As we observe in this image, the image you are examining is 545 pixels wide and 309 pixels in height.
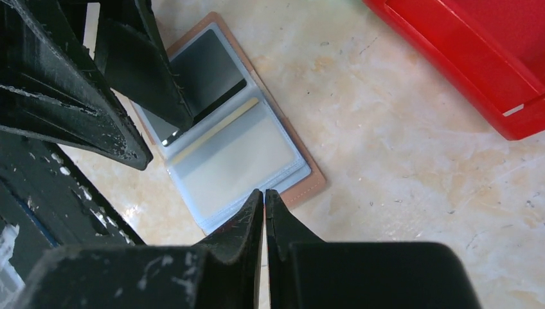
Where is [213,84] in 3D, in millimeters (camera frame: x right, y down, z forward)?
(-45, -55, 212)

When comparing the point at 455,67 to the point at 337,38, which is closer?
the point at 455,67

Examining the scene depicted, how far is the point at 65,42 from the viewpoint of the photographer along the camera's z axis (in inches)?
4.72

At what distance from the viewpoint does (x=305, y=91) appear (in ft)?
0.67

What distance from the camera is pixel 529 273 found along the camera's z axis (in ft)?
0.56

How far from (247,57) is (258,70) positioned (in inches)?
0.53

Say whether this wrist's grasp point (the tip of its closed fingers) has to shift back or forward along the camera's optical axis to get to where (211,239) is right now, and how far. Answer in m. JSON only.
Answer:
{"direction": "back", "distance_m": 0.067}

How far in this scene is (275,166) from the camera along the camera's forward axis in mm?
199

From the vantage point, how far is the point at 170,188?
9.20 inches

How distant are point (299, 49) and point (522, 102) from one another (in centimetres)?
13.5

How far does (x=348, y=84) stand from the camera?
7.71 inches

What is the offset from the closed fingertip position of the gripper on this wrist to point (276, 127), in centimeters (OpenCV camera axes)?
(0.6, -4.1, 4.9)

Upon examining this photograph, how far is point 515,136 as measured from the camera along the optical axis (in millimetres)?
145

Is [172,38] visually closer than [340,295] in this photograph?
No

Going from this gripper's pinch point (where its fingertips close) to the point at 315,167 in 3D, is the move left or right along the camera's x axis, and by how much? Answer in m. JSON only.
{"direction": "right", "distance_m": 0.035}

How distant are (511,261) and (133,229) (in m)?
0.28

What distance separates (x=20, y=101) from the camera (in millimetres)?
139

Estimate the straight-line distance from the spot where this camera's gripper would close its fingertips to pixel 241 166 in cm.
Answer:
6.1

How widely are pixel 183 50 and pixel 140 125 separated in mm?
75

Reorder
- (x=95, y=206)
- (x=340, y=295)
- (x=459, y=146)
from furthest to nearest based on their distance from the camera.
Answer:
(x=95, y=206)
(x=459, y=146)
(x=340, y=295)

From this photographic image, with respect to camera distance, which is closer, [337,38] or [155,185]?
[337,38]

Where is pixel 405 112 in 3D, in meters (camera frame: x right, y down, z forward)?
(0.090, -0.030, 0.187)

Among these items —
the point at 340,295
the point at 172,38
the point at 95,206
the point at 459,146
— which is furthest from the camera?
the point at 95,206

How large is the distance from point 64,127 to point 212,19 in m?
0.13

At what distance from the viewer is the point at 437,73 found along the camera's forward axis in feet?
0.60

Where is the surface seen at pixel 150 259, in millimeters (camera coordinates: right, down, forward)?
(-15, 12, 33)

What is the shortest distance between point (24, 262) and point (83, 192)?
96 millimetres
